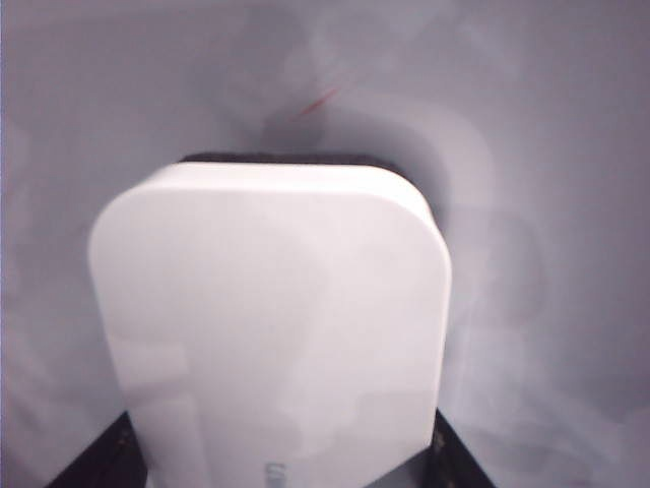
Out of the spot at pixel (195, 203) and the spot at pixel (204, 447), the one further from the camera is the spot at pixel (204, 447).
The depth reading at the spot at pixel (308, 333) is 8.3 centimeters.
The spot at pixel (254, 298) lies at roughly 8.1 centimeters from the camera.
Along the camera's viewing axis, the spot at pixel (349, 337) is 8.3 centimeters out.
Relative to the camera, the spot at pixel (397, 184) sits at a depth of 7.8 centimeters.
